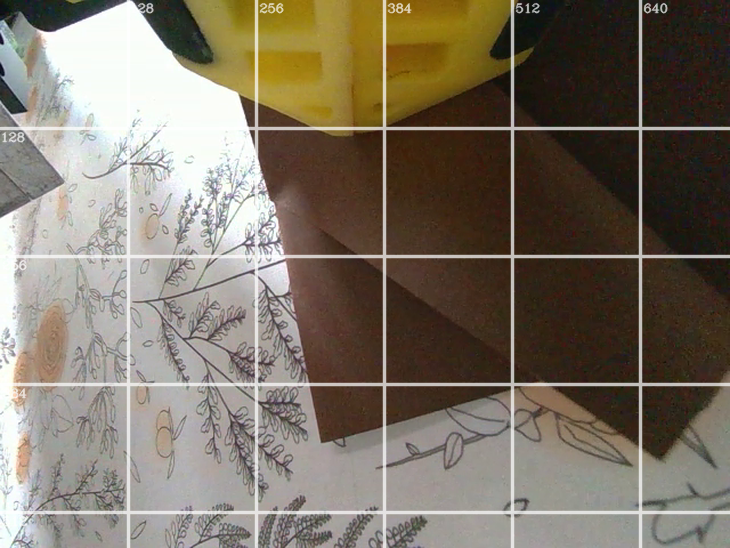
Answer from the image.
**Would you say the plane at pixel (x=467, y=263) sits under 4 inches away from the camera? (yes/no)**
yes

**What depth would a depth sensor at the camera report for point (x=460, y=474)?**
Looks like 2.9 inches.

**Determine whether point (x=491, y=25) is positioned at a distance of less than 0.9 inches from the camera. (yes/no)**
no

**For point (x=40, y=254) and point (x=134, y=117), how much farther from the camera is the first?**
Roughly 2.1 inches.

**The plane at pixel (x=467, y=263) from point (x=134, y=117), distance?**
Looks like 6.1 inches.

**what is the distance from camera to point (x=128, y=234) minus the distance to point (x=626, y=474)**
The gap is 4.1 inches.

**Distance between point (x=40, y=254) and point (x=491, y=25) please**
approx 9.7 inches

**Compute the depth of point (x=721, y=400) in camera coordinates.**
It's roughly 2.1 inches from the lens.

